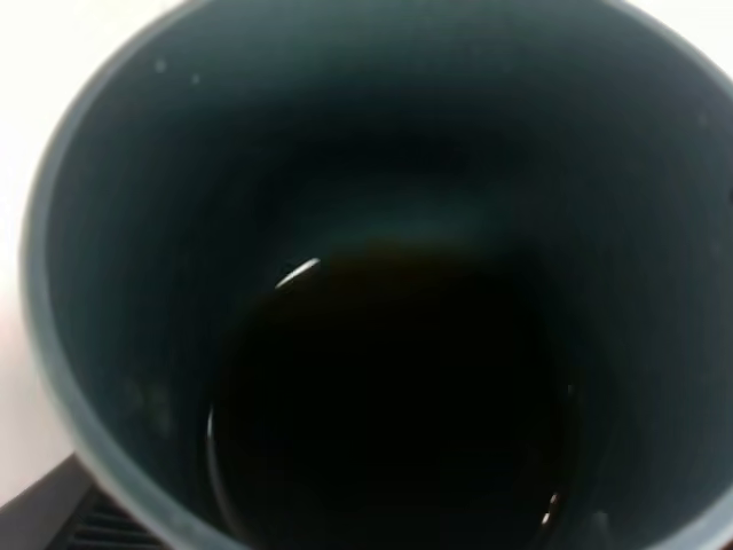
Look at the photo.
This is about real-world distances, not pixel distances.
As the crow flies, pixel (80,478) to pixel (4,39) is 12.1 inches.
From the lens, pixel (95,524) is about 3.3 inches away.
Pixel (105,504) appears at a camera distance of 3.4 inches.
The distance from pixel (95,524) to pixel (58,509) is 0.2 inches.
